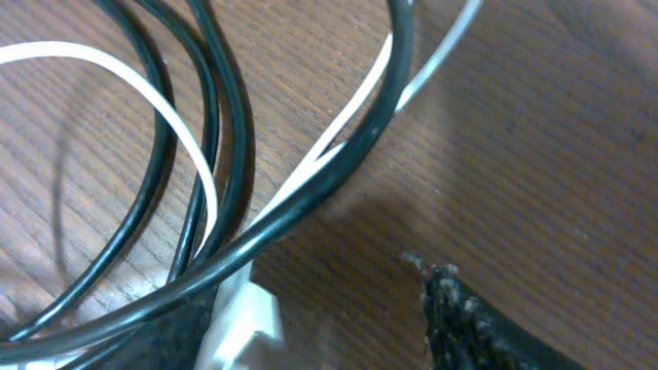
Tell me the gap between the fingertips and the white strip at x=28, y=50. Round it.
0.14 metres
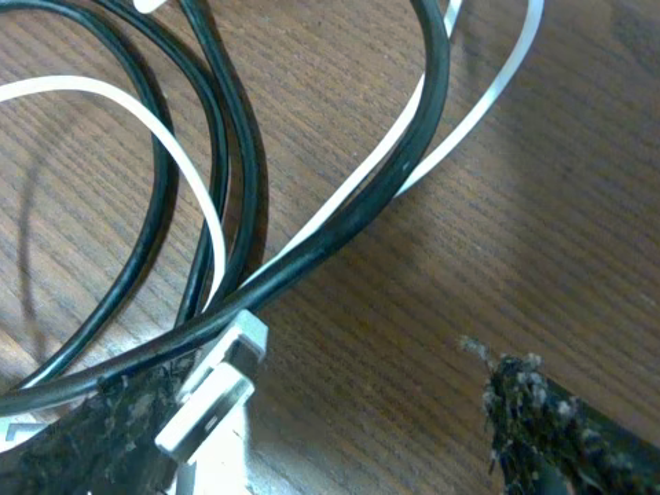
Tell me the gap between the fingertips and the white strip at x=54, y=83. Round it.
0.13 metres
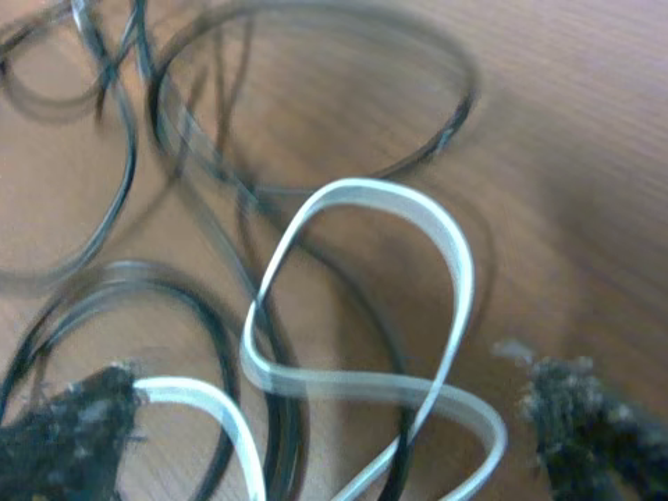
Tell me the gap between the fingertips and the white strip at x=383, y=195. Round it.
0.14 metres
